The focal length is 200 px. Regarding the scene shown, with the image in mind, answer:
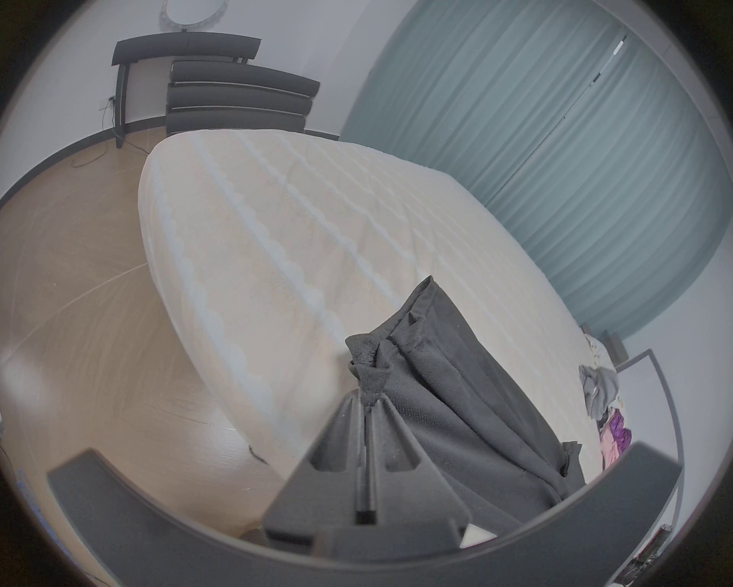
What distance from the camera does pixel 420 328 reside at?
6.70 inches

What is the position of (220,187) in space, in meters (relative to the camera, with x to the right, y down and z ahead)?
(-0.166, -0.122, 0.179)

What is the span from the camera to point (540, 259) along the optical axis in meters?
1.215

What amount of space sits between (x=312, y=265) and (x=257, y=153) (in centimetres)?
23.5

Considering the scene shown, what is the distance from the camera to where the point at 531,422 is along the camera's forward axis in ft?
0.596

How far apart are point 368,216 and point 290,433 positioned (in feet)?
0.882

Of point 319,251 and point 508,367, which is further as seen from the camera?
point 508,367

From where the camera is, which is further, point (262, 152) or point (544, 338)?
point (544, 338)

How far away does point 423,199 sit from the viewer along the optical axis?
0.465m

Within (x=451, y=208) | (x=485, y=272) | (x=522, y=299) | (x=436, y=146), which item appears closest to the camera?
(x=485, y=272)

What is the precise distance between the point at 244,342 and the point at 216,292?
0.047 meters

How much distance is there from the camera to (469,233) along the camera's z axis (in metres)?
0.495

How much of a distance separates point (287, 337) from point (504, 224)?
1711mm

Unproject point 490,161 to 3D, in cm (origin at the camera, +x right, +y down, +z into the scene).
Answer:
(93.4, -98.4, 115.9)

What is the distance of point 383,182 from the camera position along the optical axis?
40.1 cm

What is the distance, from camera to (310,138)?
1.231 feet

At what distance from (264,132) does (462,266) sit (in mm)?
463

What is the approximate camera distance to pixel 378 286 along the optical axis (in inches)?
8.13

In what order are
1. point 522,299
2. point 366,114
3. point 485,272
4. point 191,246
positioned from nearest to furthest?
point 191,246 → point 485,272 → point 522,299 → point 366,114

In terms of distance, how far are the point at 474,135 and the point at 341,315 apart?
5.803 ft

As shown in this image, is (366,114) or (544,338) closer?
(544,338)

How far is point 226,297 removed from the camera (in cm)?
13.0

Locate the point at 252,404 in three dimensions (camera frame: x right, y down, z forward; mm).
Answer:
(-73, 71, 107)
